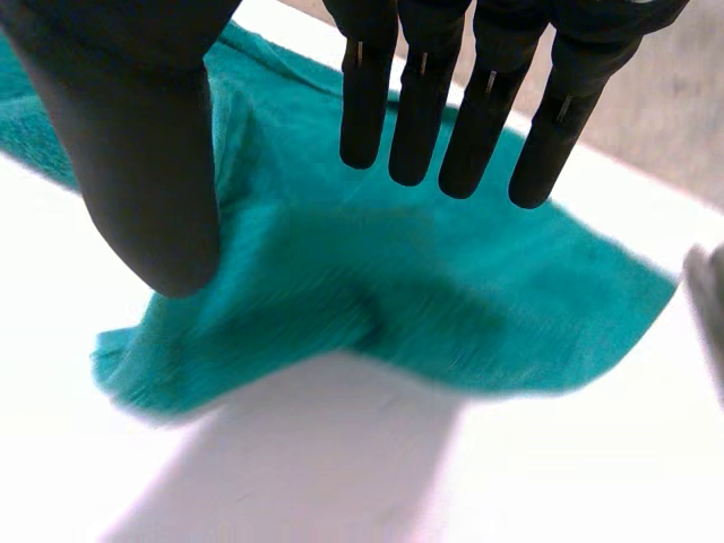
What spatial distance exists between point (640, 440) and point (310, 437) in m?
0.154

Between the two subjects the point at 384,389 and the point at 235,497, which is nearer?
the point at 235,497

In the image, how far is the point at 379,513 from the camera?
14.2cm

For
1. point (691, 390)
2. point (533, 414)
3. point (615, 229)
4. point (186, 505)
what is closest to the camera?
point (186, 505)

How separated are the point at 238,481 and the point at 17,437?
0.066m

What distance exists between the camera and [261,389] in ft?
0.535

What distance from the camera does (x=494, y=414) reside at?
187mm

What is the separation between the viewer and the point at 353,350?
18.6 cm

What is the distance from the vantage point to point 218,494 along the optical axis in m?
0.133

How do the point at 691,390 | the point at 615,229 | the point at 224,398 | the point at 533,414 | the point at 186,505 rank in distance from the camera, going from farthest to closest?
the point at 615,229, the point at 691,390, the point at 533,414, the point at 224,398, the point at 186,505

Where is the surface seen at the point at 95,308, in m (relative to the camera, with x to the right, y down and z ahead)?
(-0.099, 0.015, 0.167)

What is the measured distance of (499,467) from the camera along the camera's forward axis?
16.8 cm

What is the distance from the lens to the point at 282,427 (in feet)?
0.508

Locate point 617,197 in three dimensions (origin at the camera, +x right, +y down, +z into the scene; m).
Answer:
(0.270, -0.073, 0.461)

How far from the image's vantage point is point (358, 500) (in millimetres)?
143

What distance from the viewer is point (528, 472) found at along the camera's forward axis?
0.560 ft

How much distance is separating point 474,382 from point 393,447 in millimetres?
49

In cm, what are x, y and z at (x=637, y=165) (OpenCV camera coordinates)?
(36.8, -13.5, 58.2)

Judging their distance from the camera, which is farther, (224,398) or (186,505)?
(224,398)

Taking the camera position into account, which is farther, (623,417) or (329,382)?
(623,417)

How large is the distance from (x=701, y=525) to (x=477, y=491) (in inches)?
3.84

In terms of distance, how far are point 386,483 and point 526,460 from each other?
6.2 centimetres
